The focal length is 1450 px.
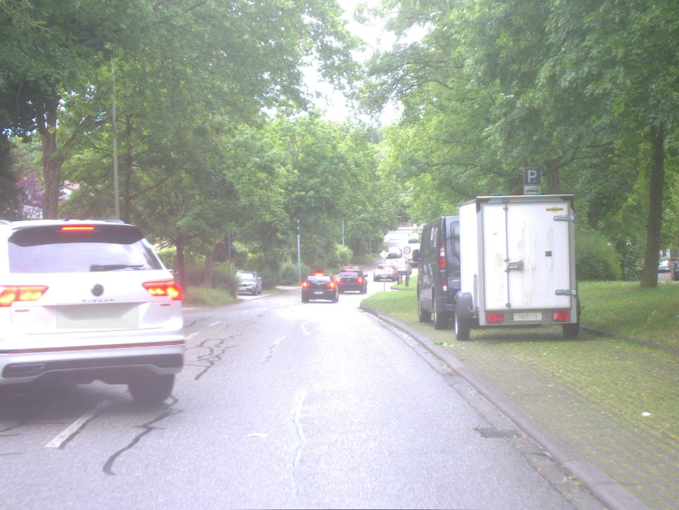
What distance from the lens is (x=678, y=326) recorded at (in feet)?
66.6

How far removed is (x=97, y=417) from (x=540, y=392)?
167 inches

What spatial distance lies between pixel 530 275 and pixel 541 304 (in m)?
0.44

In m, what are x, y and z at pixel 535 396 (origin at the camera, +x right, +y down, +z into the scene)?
(1.81, 1.29, 13.37)

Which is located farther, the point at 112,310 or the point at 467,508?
the point at 112,310

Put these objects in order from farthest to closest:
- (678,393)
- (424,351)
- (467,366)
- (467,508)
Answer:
(424,351)
(467,366)
(678,393)
(467,508)

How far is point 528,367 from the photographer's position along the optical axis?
16.3m

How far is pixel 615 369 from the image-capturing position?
51.7ft

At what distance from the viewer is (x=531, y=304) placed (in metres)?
20.4

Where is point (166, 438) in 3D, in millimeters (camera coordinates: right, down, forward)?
(-1271, 1335, 10669)

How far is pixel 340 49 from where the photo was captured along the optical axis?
114ft

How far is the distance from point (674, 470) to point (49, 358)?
4.91m

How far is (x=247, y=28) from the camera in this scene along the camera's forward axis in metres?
31.4

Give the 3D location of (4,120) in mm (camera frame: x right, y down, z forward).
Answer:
(-7674, -3040, 33297)

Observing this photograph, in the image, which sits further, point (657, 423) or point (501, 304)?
point (501, 304)

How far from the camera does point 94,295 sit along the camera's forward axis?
11.5 meters

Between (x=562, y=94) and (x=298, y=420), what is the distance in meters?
9.05

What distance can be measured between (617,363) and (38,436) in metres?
7.61

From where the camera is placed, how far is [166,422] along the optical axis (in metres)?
11.6

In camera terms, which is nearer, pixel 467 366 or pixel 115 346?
pixel 115 346

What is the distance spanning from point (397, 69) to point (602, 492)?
35.9m

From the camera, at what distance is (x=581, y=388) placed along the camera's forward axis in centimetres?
1390

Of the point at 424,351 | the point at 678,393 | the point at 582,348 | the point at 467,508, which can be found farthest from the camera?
the point at 424,351
